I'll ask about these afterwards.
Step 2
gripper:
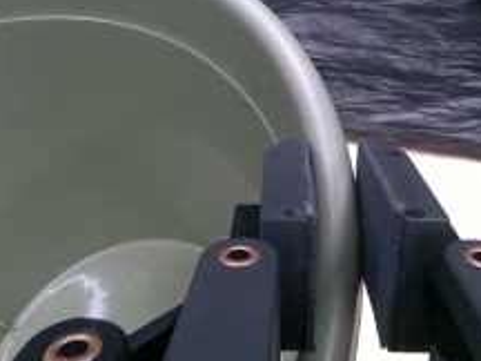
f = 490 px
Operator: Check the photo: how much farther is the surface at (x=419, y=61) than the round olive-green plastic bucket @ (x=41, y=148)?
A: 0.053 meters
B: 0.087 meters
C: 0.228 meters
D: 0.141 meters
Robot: D: 0.141 meters
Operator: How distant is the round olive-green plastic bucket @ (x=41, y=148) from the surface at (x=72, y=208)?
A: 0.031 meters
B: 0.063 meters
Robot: A: 0.031 meters
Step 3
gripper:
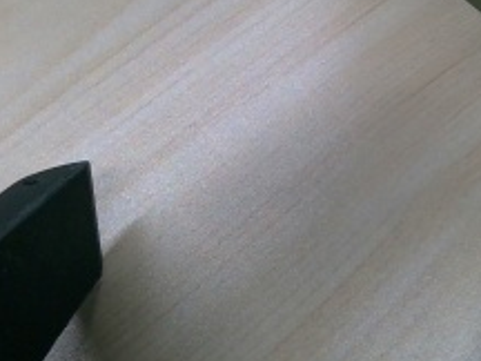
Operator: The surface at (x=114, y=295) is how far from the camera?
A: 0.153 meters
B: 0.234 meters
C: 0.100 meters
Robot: C: 0.100 meters
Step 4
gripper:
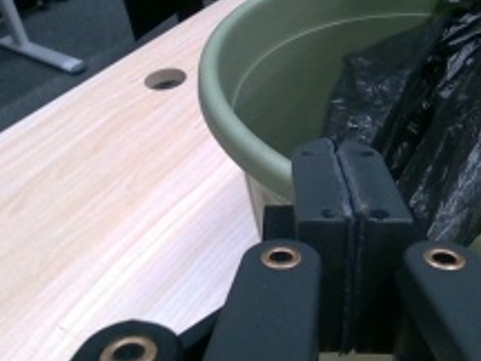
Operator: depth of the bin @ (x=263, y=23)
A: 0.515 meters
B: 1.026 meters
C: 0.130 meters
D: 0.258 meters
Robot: D: 0.258 meters
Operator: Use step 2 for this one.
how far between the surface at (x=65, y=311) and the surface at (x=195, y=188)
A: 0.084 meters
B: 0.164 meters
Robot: A: 0.084 meters
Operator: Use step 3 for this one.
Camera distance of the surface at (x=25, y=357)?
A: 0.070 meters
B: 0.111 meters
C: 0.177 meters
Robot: A: 0.070 meters
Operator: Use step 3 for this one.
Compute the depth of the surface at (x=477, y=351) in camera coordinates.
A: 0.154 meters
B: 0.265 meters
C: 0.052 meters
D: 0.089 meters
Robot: D: 0.089 meters
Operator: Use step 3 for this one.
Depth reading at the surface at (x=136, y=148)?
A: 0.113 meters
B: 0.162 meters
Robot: A: 0.113 meters
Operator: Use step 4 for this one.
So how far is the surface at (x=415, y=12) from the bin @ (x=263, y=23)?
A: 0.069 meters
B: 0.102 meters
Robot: B: 0.102 meters
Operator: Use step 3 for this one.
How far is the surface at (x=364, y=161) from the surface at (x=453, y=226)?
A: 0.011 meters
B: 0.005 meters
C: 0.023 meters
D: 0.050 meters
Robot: C: 0.023 meters
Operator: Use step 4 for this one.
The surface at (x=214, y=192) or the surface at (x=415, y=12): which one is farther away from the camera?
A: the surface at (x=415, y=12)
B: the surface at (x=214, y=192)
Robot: B: the surface at (x=214, y=192)
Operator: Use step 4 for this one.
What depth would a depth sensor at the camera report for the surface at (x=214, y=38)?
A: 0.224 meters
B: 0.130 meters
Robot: A: 0.224 meters
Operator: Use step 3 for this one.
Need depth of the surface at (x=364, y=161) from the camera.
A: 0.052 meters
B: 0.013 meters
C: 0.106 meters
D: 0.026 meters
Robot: C: 0.106 meters
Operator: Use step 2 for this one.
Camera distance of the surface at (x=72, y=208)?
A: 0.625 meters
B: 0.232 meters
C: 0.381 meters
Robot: B: 0.232 meters
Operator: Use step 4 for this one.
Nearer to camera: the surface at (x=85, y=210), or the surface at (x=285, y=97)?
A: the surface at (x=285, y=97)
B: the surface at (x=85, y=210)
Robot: A: the surface at (x=285, y=97)
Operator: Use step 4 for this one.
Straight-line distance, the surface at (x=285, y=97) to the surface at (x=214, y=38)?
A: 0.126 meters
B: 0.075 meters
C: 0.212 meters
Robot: B: 0.075 meters
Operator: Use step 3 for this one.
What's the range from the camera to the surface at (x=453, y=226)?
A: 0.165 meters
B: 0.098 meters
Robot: B: 0.098 meters
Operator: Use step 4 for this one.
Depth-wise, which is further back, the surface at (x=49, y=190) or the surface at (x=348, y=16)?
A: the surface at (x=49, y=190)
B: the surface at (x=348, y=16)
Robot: A: the surface at (x=49, y=190)
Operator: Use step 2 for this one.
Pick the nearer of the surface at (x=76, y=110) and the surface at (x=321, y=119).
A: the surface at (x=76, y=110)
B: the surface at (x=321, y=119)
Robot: B: the surface at (x=321, y=119)
